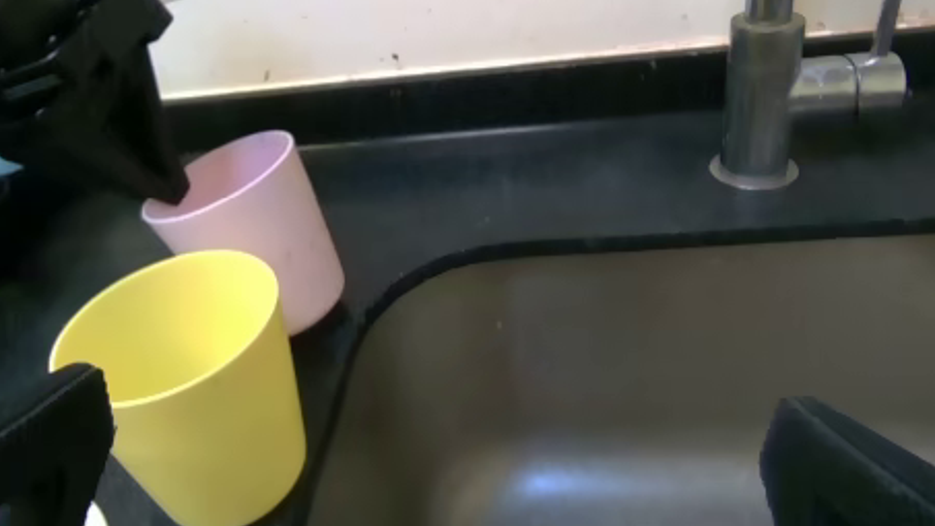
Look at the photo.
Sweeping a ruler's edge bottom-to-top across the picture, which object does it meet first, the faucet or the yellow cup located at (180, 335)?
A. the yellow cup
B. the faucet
A
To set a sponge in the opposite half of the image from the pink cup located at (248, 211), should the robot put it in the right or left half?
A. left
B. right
B
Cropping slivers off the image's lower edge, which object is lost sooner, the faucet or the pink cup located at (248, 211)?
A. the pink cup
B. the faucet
A
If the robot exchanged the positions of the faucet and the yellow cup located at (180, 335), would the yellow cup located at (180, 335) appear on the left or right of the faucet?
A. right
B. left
A
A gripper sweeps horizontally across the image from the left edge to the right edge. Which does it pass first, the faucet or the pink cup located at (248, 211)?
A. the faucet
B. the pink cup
B
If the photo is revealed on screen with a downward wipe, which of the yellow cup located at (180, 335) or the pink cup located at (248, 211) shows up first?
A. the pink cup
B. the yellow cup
A
